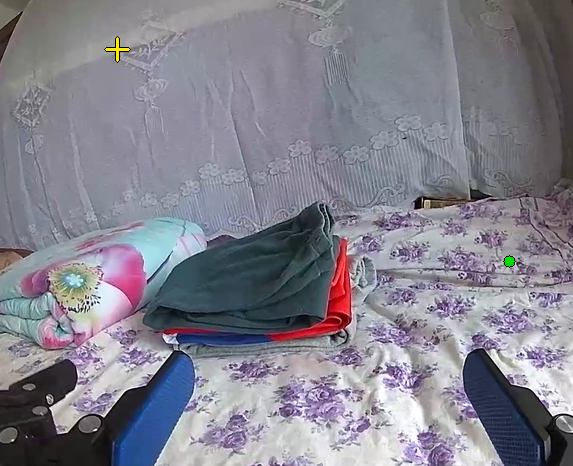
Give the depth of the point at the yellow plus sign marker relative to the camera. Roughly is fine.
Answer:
about 732mm
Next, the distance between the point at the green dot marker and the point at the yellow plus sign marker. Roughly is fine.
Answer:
about 1034mm
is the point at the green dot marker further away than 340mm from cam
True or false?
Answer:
true
